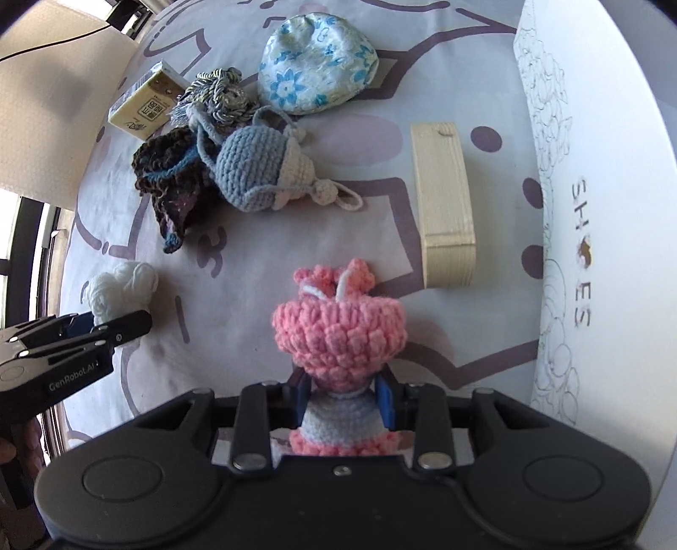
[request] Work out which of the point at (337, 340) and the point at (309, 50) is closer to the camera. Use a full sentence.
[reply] Measured from the camera, the closer of the point at (337, 340) and the point at (309, 50) is the point at (337, 340).
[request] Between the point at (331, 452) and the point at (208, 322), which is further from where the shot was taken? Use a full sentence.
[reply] Depth comparison of the point at (208, 322) and the point at (331, 452): the farther is the point at (208, 322).
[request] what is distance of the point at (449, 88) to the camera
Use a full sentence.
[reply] The distance from the camera to the point at (449, 88) is 17.9 centimeters.
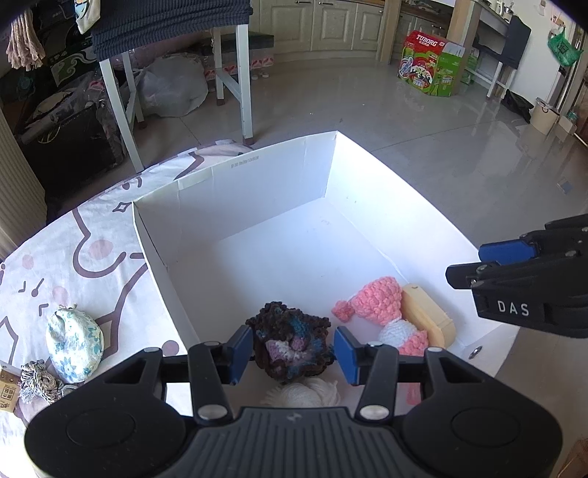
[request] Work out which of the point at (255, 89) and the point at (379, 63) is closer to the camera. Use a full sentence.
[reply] Measured from the camera, the closer of the point at (255, 89) and the point at (379, 63) is the point at (255, 89).
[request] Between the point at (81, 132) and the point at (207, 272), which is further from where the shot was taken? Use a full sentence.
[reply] Depth comparison of the point at (207, 272) and the point at (81, 132): the farther is the point at (81, 132).
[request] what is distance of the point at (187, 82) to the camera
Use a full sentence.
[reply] The distance from the camera to the point at (187, 82) is 80.8 centimeters.
